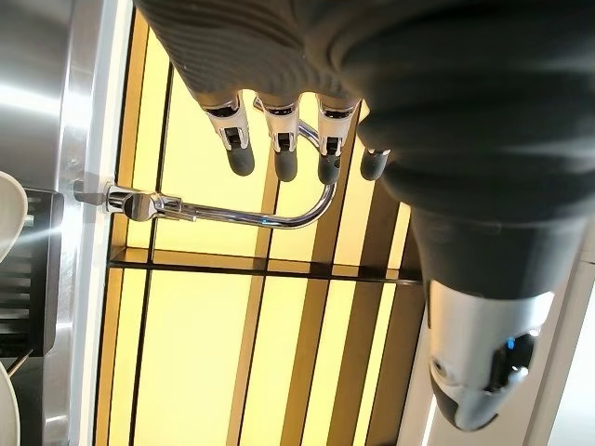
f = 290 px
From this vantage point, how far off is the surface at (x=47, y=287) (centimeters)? 40 cm.
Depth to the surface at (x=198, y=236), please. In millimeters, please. 732 mm.
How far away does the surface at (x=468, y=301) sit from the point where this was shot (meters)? 0.06 m.
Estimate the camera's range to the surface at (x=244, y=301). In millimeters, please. 821 mm.
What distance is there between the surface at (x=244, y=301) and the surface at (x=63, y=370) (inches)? 17 in.
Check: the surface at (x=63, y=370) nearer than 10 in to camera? No.
